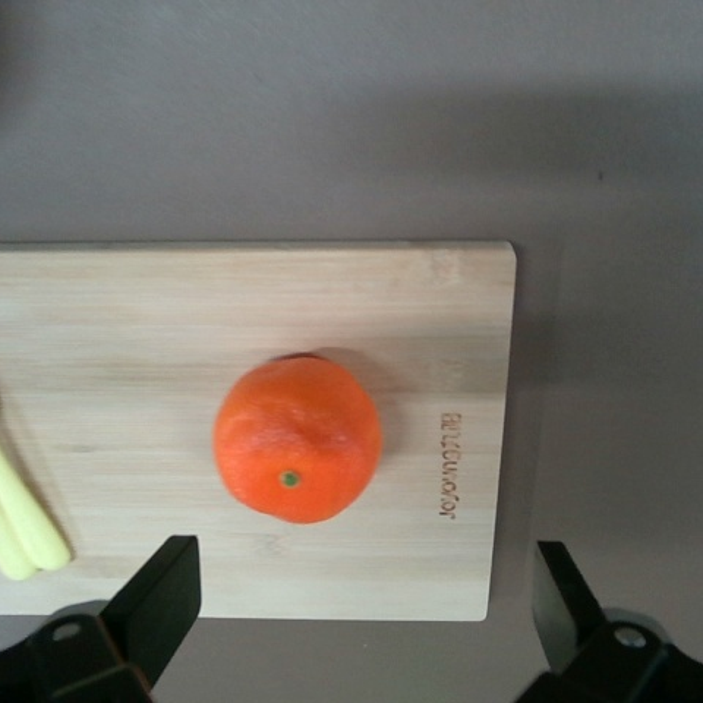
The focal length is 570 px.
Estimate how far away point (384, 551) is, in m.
0.331
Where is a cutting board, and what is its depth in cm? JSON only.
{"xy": [113, 350], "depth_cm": 27.4}
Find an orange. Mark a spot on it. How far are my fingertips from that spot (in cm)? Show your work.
Where the fingertips would meet: at (367, 572), depth ≈ 16.4 cm
Orange: at (296, 431), depth ≈ 22.8 cm
Forward = object depth - fingertip depth = 22.8 - 16.4 = 6.4 cm
Right of the fingertips ≈ -3.2 cm
Down from the fingertips ≈ -3.3 cm
Straight-line distance = √(forward² + right² + down²) = √(6.4² + (-3.2)² + (-3.3)²) = 7.9 cm
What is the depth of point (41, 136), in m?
0.243
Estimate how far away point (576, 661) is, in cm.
9.8
